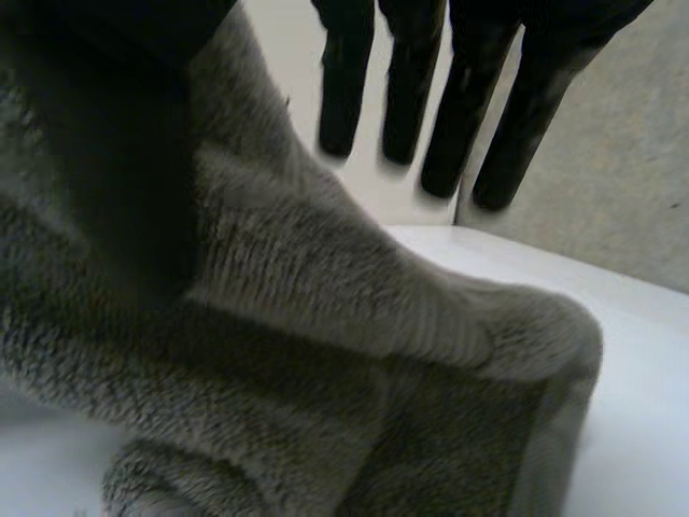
> Camera-to-spot at pixel (447, 55) range? Answer in m. No need to be exact. Format: JSON
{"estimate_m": 0.72}
> distance from camera to the spot at pixel (496, 234)? Answer in m. No need to be exact. Format: JSON
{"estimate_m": 0.75}
> Which is closer to the camera if you compare the spot at pixel (390, 213) and the spot at pixel (584, 264)? Format: JSON
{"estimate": "spot at pixel (584, 264)"}
> Estimate the distance from the camera to the spot at pixel (656, 51). Answer in m. No need to be exact. Format: JSON
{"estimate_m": 0.52}
> How far is the spot at pixel (665, 141) from me, looking through this camera? Answer in m. No need to be exact. Format: JSON
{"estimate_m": 0.52}
> The spot at pixel (688, 98) is less than 0.3 m from camera, true? Format: JSON
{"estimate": false}
> how far apart the spot at pixel (688, 98) and the spot at pixel (584, 264)
Answer in m. No need to be exact. Format: JSON
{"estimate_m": 0.23}
